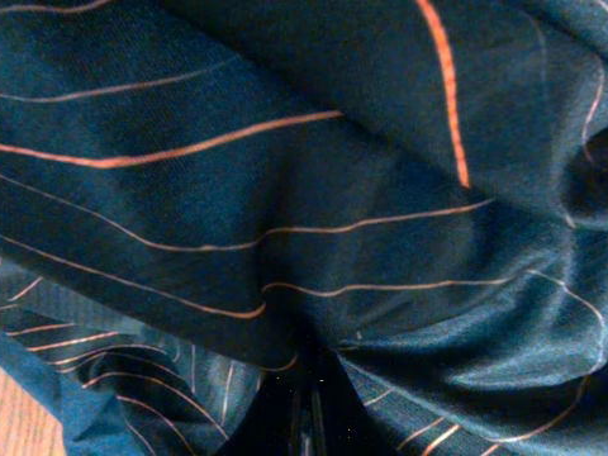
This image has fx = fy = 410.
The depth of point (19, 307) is 5 inches.
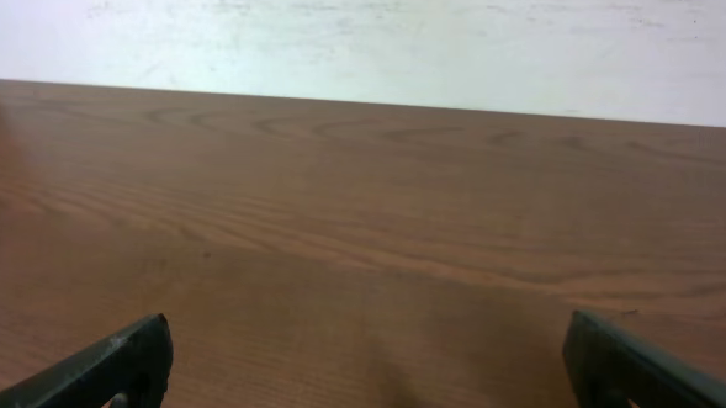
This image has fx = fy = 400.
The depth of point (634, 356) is 3 inches.
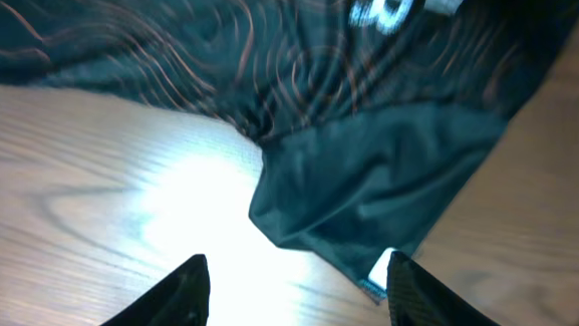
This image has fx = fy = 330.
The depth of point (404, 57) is 11 inches.
